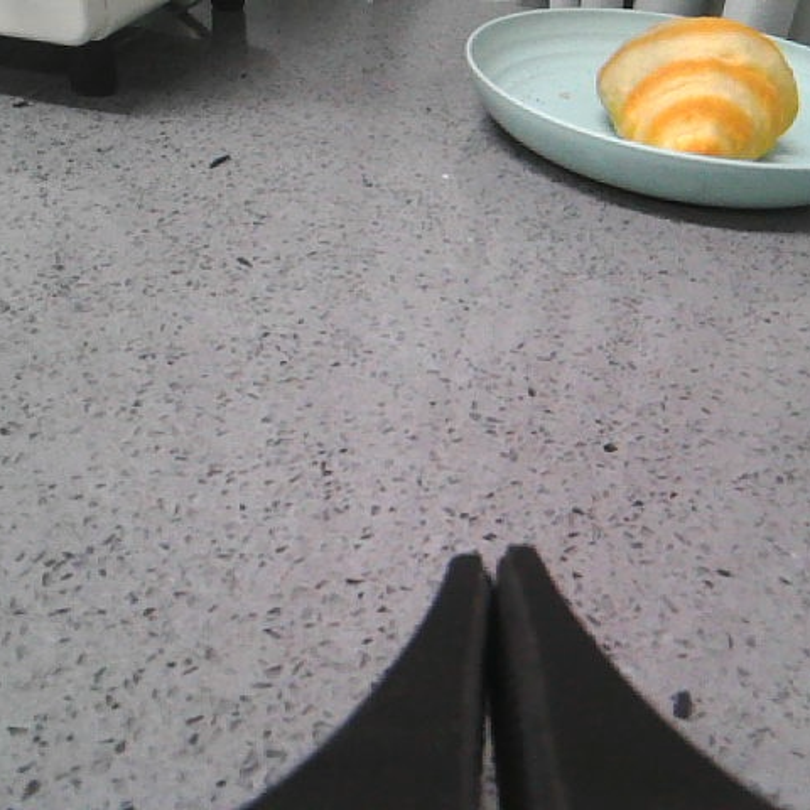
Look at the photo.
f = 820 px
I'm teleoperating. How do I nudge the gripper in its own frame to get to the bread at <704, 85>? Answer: Right 8.1 centimetres, up 6.7 centimetres, forward 24.0 centimetres.
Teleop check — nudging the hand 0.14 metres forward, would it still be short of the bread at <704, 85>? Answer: Yes
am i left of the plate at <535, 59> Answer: Yes
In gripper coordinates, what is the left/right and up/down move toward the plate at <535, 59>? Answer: Right 2.1 centimetres, up 7.9 centimetres.
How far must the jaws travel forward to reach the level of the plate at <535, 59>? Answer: About 35.2 centimetres.
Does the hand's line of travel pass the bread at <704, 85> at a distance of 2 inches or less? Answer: No
